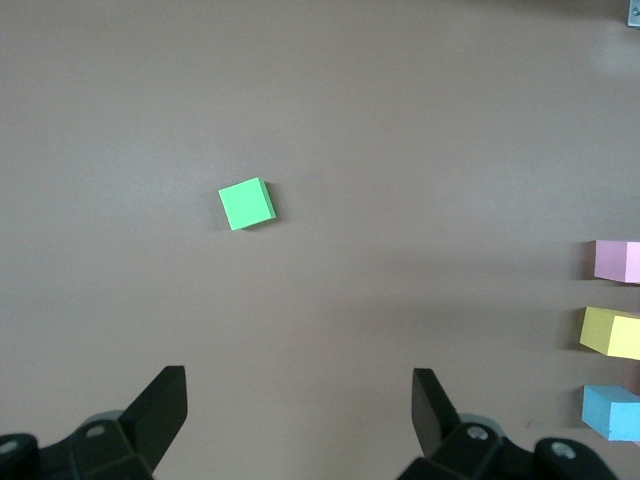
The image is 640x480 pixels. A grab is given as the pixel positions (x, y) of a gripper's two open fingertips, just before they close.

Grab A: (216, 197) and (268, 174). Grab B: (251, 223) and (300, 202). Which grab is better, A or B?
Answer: A

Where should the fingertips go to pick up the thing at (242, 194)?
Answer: [[223, 213], [274, 196]]

